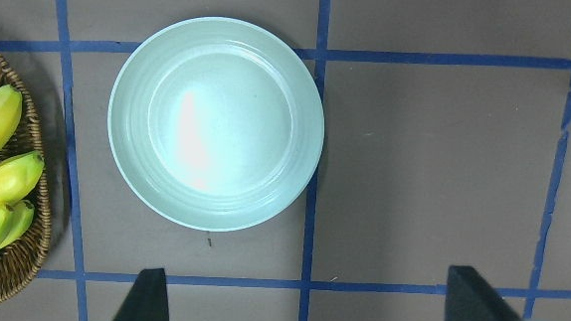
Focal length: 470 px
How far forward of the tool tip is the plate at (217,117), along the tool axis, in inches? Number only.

11.6

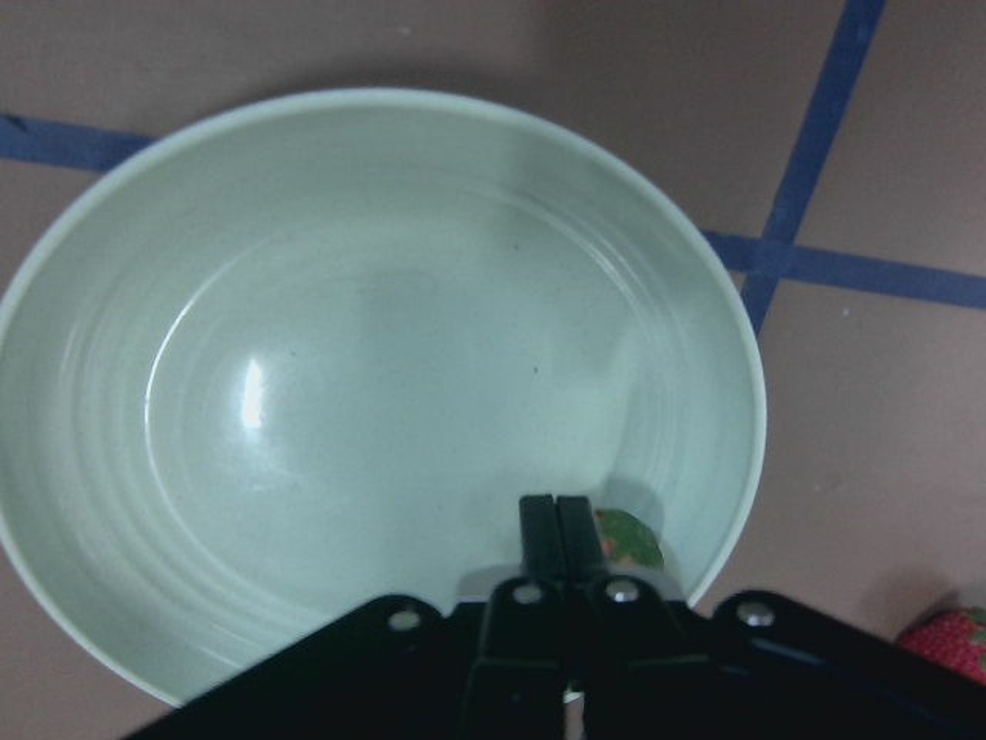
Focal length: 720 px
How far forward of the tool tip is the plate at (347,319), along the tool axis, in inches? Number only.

1.4

